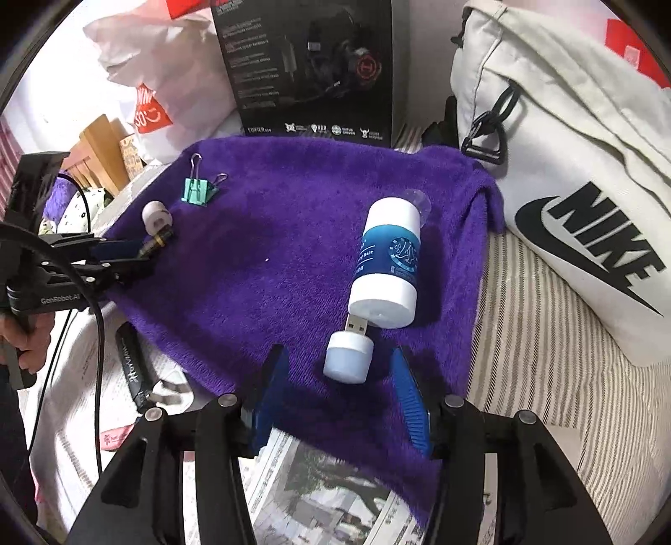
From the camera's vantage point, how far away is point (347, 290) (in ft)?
0.54

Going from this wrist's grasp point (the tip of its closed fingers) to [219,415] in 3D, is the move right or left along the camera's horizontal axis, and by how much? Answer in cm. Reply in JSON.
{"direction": "left", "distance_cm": 3.9}

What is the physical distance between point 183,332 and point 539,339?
250mm

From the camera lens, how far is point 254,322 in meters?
0.16

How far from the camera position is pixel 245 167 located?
246 millimetres

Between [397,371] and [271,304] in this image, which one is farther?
[271,304]

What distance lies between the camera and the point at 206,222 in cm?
21.3

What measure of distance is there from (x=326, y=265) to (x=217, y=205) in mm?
139

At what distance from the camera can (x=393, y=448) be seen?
0.11m

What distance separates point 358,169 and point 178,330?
0.19 m

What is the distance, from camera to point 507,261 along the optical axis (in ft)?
0.56

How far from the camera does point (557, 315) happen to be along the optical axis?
0.14 m

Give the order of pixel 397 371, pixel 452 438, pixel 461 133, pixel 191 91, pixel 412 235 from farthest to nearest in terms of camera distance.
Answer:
pixel 191 91
pixel 461 133
pixel 412 235
pixel 397 371
pixel 452 438

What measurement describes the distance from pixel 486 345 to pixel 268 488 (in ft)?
0.51

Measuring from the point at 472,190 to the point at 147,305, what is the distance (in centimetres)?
26.7

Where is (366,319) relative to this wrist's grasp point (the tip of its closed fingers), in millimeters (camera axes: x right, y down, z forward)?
(12, -18, 10)

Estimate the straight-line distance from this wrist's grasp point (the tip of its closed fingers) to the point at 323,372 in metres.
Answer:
0.02

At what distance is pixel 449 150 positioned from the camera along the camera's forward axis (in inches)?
7.15

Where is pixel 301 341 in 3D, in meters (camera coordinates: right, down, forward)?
(-0.024, 0.033, 0.148)

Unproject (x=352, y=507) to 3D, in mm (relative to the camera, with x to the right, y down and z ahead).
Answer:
(6, 117, 98)

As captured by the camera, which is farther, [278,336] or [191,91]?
[191,91]

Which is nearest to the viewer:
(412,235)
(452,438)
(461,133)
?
(452,438)

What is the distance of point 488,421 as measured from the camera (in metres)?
0.07

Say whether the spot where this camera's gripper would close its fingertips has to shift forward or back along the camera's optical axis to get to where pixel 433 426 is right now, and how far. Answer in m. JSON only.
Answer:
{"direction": "back", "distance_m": 0.061}

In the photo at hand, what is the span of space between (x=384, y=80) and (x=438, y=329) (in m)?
0.23

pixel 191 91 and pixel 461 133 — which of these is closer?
pixel 461 133

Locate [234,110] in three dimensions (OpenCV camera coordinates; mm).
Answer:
(-153, -248, 281)
